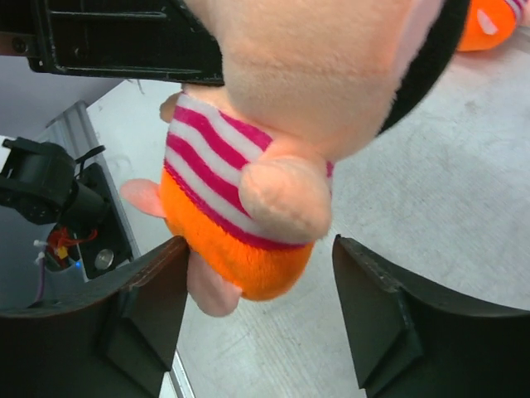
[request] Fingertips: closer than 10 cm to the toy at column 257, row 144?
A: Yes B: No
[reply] A
